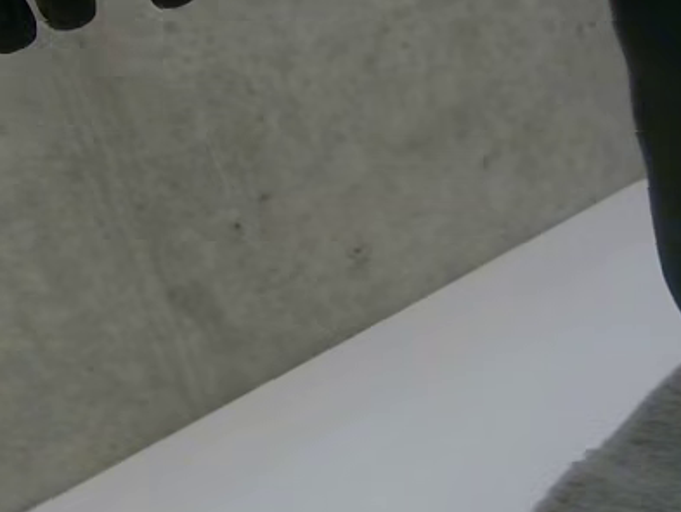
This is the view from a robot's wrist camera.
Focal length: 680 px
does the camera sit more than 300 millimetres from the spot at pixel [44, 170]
yep
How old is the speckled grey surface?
The photo doesn't show how old it is.
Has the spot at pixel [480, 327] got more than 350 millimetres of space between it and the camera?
yep
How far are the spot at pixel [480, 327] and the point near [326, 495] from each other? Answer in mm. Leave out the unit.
239
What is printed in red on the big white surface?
Nothing; the white surface is plain.
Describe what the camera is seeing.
A mottled grey surface with a few dark specks and faint streaks meets a smooth white area along a diagonal edge. Dark rounded shapes poke in at the top left, and a larger dark shape runs down the right edge. A grey, fabric-like patch fills the bottom right corner.
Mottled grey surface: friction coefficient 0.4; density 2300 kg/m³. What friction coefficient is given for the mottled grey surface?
Its friction coefficient is given as 0.4.
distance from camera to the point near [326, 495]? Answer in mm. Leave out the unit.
425
